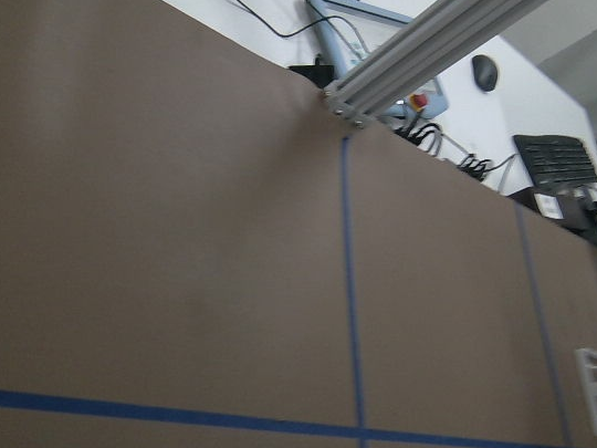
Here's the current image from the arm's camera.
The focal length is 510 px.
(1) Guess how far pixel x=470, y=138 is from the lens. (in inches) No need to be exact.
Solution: Maybe 43 in.
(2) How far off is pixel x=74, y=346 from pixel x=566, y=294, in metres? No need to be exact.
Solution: 0.82 m
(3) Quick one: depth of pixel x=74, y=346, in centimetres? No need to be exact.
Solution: Its depth is about 37 cm.
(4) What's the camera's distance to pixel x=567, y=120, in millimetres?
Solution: Close to 1553 mm.
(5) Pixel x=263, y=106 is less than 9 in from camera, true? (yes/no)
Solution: No.
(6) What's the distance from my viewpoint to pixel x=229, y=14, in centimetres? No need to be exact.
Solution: Its depth is about 75 cm.
